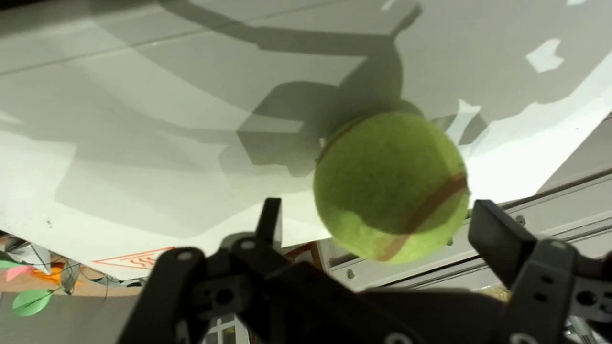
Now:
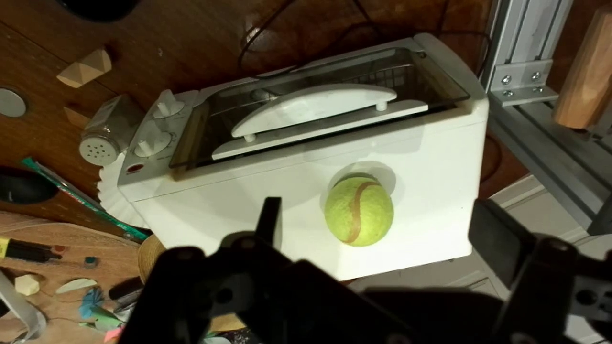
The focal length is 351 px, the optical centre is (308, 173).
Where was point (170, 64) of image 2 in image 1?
out of view
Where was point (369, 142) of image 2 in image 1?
out of view
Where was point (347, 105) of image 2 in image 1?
out of view
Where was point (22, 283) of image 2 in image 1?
out of view
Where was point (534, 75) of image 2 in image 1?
out of view
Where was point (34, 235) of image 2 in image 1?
out of view
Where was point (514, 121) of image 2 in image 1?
out of view
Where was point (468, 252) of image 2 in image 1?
[533, 192]
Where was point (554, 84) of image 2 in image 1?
out of view
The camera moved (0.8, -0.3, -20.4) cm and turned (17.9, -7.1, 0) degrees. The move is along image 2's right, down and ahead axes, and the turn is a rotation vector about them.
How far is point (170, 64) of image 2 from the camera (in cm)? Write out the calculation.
Match in image 1: out of view, so can't triangulate
Estimated depth ≈ 45.9 cm
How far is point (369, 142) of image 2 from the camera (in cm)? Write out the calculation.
Match in image 1: out of view, so can't triangulate
Estimated depth ≈ 31.7 cm
